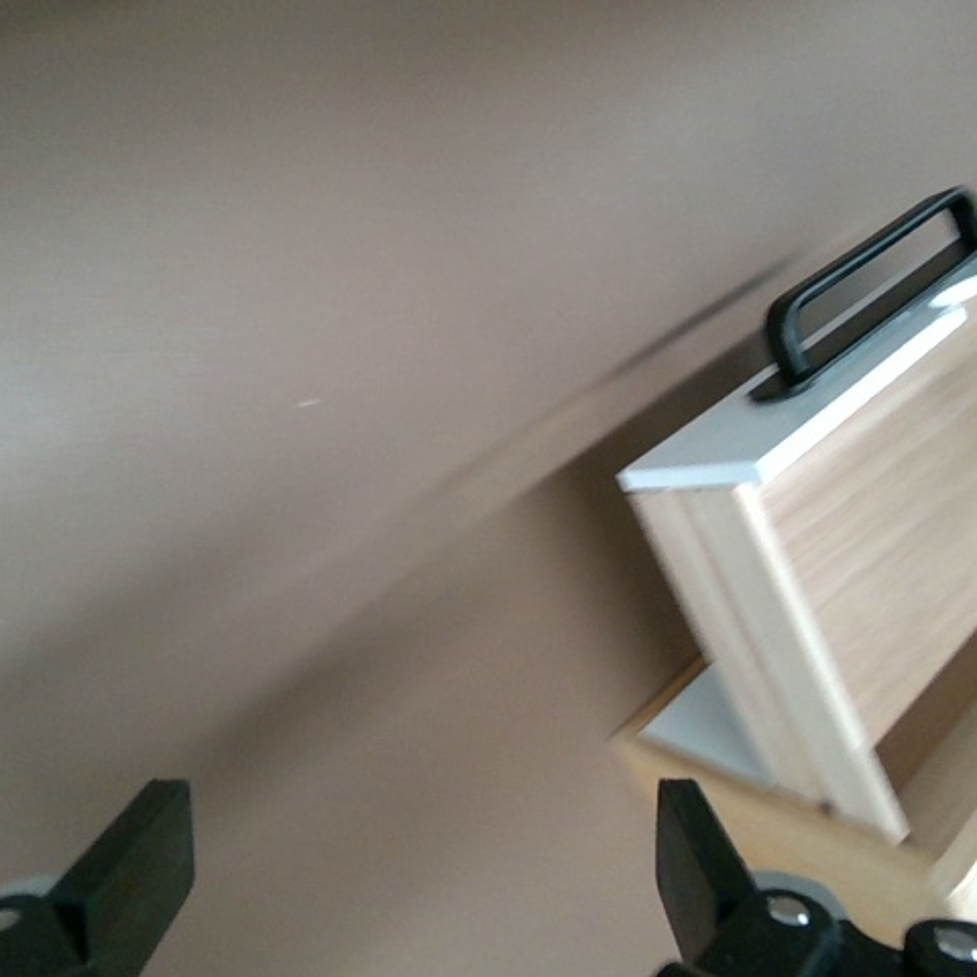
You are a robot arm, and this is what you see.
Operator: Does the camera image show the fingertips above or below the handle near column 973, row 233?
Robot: below
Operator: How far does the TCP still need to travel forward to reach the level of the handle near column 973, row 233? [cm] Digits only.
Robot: 25.4
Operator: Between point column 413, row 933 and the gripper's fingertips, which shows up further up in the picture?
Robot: the gripper's fingertips
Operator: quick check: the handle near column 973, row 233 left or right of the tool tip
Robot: right
